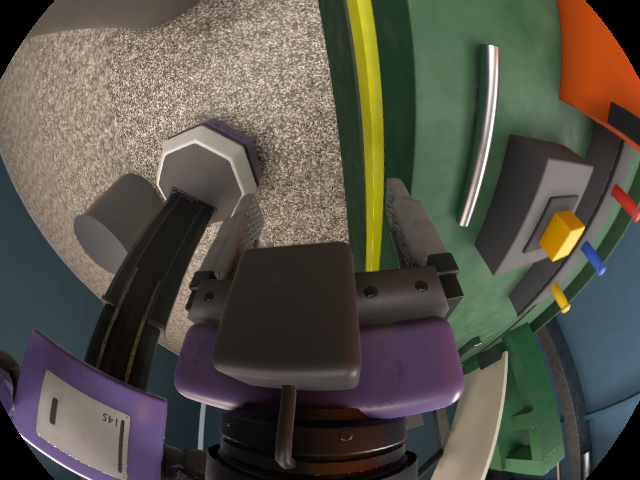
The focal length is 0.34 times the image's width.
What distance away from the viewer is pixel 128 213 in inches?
32.35

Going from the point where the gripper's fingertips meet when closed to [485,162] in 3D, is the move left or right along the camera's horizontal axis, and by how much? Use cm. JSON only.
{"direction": "right", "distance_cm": 13.0}

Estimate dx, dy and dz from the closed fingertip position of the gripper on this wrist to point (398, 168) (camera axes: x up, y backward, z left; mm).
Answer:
(38, -28, -72)

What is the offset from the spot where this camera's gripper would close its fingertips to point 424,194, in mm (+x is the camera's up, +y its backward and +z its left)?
(10, -12, -89)

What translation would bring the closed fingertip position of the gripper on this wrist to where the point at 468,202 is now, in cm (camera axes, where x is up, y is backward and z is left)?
(0.4, -0.2, -13.0)

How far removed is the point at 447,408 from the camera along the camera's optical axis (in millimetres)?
2895

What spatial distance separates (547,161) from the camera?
0.088 m

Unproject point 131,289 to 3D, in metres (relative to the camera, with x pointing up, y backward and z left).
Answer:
(-0.150, -0.464, 0.570)

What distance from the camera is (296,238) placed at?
1386mm

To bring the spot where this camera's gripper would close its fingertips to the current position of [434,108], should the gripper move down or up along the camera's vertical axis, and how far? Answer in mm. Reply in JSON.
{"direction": "up", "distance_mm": 63}

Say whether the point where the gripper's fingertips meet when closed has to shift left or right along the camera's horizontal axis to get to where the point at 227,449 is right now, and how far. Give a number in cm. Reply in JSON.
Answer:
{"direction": "left", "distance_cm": 2.6}

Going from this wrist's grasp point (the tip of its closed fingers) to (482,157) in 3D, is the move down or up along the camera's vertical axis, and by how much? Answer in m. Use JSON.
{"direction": "up", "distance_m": 0.035}

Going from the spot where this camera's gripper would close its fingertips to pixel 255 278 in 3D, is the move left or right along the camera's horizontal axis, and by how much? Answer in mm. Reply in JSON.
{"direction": "left", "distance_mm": 17}

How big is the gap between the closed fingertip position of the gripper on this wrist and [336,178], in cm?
100.0

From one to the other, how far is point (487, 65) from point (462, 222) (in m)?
0.140

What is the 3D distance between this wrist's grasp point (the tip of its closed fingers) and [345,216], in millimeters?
1144

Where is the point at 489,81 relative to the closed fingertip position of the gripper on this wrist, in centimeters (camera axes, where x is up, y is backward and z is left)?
(7.9, 7.0, -11.5)

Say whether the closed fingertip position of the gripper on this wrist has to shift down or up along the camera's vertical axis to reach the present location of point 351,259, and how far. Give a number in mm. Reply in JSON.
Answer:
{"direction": "down", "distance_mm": 34}
